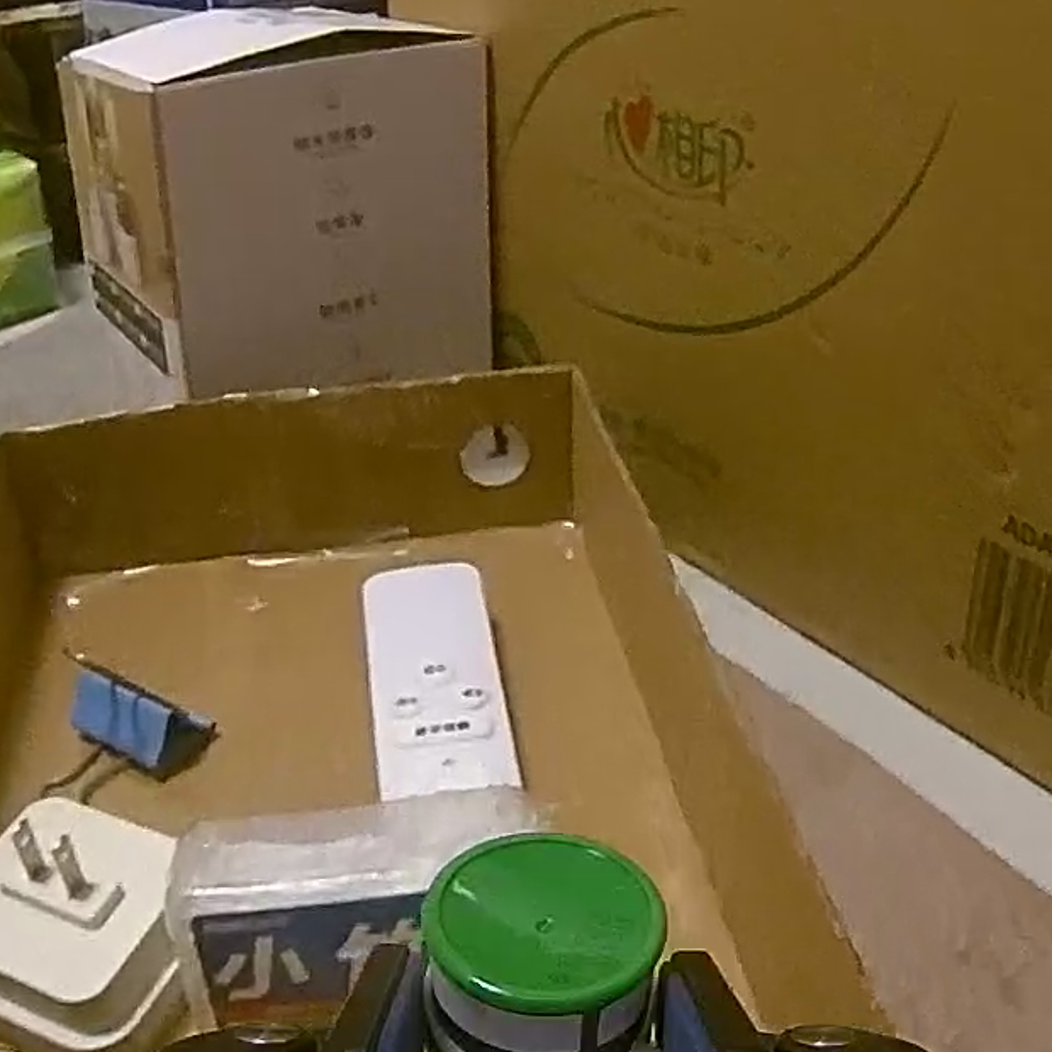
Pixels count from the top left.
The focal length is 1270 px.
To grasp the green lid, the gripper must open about 0.03 metres.
